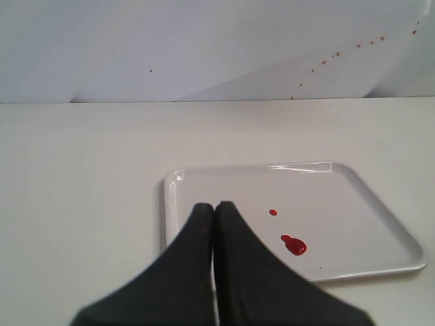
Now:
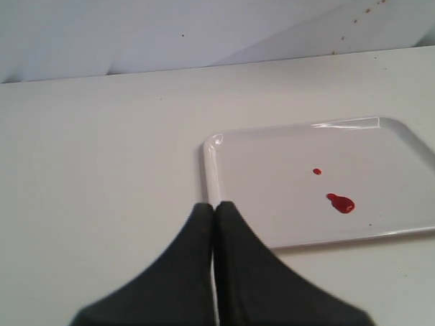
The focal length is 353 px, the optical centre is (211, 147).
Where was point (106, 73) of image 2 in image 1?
[70, 101]
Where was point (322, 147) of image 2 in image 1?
[279, 188]
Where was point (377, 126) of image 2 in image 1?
[329, 170]
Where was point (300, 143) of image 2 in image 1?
[259, 184]
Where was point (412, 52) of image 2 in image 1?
[363, 103]
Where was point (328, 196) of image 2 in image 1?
[282, 237]
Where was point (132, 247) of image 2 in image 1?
[82, 286]
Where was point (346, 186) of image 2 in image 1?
[300, 228]
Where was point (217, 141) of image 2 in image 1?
[178, 178]
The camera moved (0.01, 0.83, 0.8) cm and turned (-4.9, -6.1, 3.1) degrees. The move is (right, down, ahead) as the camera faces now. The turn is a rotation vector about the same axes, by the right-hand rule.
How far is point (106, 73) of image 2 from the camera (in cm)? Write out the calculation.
In image 1: (70, 101)
Lens distortion: small
Corrected for the turn = (70, 101) rotated by (4.9, 6.1, -3.1) degrees = (107, 79)
Shift in y = 79 - 73 = 6 px, too small to triangulate
Estimated depth ~ 67.1 cm
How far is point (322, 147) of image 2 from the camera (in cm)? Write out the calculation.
In image 1: (279, 188)
Lens distortion: small
Corrected for the turn = (279, 188) rotated by (4.9, 6.1, -3.1) degrees = (320, 153)
Shift in y = 153 - 147 = 6 px, too small to triangulate
Estimated depth ~ 42.9 cm
